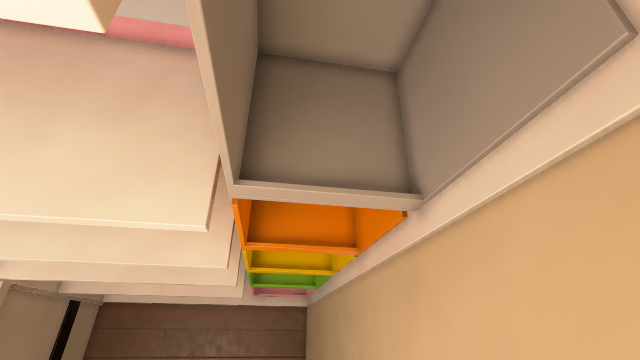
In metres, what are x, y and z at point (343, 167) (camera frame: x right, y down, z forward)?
(0.043, -0.023, 0.553)

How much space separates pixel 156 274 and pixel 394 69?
999 millimetres

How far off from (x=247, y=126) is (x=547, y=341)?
51.0 cm

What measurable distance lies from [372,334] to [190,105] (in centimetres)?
66.3

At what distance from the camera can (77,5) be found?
0.156 metres

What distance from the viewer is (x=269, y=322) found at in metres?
1.805

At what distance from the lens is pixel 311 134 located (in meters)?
0.574

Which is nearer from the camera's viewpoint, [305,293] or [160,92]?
[160,92]

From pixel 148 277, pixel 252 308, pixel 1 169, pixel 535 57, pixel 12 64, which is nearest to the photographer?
pixel 535 57

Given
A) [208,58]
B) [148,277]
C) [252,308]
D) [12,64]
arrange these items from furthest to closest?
[252,308], [148,277], [12,64], [208,58]

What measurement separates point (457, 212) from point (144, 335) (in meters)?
1.893

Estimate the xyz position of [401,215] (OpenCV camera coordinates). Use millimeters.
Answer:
(157, 68, 579)

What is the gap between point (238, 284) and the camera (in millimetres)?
1440

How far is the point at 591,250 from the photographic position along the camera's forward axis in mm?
254

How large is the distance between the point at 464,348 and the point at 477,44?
406 millimetres

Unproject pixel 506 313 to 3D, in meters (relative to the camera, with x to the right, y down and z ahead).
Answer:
(0.209, 0.149, 0.337)

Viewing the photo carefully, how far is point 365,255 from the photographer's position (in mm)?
810

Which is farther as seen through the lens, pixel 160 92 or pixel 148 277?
pixel 148 277

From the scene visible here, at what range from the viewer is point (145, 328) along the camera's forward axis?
1685mm

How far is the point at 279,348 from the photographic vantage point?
1754mm

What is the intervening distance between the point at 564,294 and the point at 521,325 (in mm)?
66

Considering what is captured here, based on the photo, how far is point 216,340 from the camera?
1.718 meters

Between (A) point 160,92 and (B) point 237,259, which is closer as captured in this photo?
(A) point 160,92
